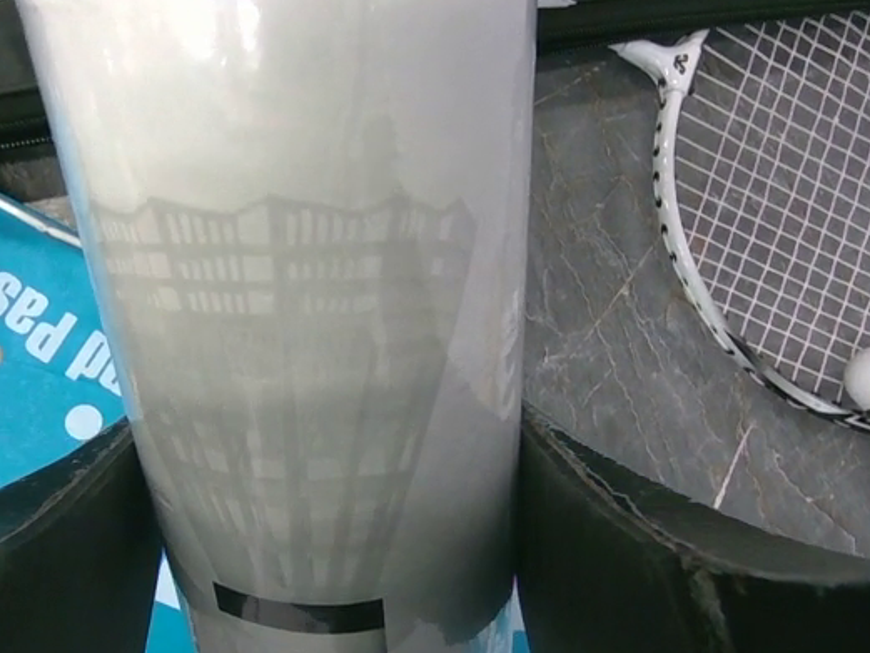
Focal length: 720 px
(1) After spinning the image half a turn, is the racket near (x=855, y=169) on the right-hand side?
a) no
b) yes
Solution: a) no
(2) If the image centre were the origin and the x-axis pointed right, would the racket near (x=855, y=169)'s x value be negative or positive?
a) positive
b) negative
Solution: a) positive
